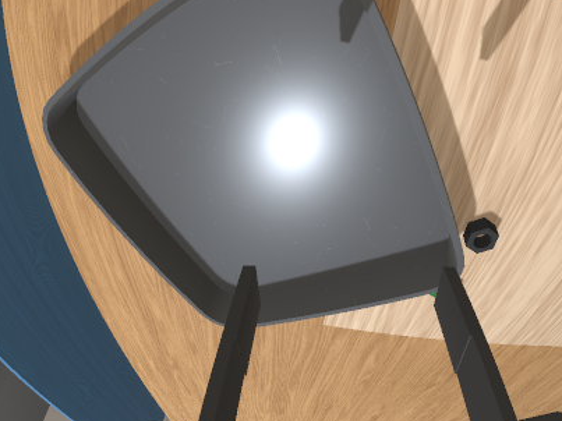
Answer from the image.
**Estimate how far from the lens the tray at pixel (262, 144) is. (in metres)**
0.260 m.

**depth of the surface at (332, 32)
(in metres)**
Looks like 0.199 m.

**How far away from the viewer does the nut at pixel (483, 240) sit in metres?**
Roughly 0.272 m.

